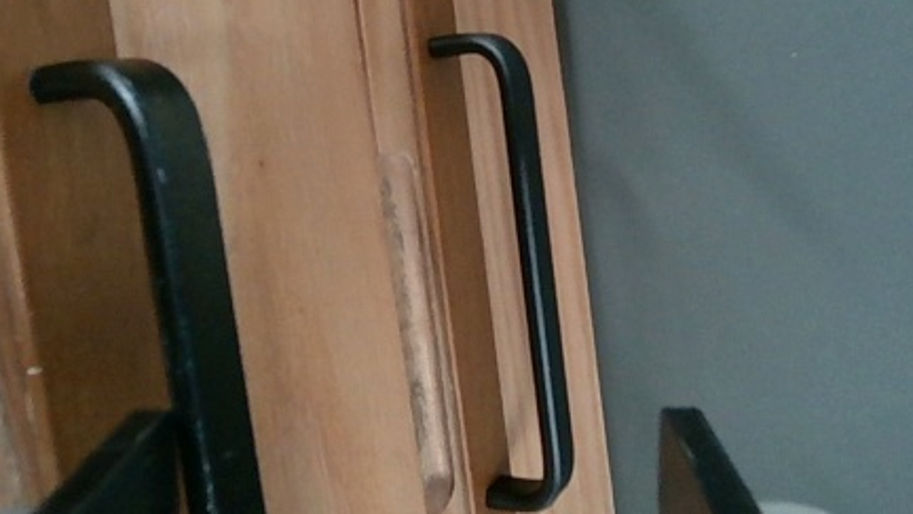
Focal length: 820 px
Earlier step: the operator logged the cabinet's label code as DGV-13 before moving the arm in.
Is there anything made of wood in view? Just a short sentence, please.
Yes, there are light brown wooden panels in view.

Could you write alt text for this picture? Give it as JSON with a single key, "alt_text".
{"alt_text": "Tilted close-up of wooden cabinet fronts with black bar pulls beside a plain grey surface, with dark gripper fingertips at the bottom edge."}

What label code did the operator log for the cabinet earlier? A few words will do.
Label code DGV-13

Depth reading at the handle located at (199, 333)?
140 millimetres

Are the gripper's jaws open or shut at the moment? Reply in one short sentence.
The gripper is open, with a wide gap between its two fingers.

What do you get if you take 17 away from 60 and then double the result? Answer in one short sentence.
You get 86.

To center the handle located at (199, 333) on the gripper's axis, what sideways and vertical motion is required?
left: 35 millimetres / up: 22 millimetres

